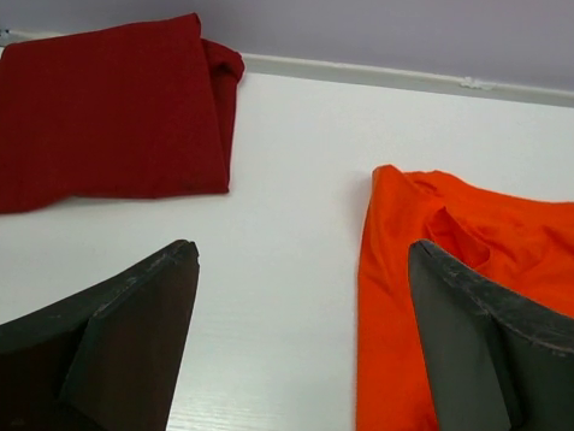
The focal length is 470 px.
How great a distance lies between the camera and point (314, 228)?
1.545 feet

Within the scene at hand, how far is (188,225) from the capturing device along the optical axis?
468 mm

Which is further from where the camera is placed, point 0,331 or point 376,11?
point 376,11

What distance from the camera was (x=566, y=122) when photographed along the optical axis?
0.555 metres

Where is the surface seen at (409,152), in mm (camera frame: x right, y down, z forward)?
(139, -71, 521)

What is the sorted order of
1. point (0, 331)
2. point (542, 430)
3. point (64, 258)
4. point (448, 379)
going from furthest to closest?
point (64, 258) > point (448, 379) > point (0, 331) > point (542, 430)

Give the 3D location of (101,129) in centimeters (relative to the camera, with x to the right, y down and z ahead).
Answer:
(-18.6, -8.7, 48.4)

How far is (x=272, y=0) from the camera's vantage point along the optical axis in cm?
52.6

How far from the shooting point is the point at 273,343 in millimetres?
415

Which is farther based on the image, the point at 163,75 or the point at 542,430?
the point at 163,75

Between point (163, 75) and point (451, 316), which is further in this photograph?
point (163, 75)

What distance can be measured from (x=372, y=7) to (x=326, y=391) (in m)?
0.406

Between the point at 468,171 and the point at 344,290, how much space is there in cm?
20.4

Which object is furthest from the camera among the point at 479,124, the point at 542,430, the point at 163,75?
the point at 479,124

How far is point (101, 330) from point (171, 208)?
1.299 ft

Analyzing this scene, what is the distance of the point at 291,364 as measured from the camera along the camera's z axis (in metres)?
0.407

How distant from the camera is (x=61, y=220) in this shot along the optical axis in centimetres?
46.4

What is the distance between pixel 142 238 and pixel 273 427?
8.20 inches

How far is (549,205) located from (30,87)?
56.3cm

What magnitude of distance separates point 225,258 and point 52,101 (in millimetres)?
246

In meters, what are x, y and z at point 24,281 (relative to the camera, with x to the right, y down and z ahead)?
(-0.231, 0.058, 0.434)

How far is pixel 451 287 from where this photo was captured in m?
0.101

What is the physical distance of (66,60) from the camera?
51.9 centimetres
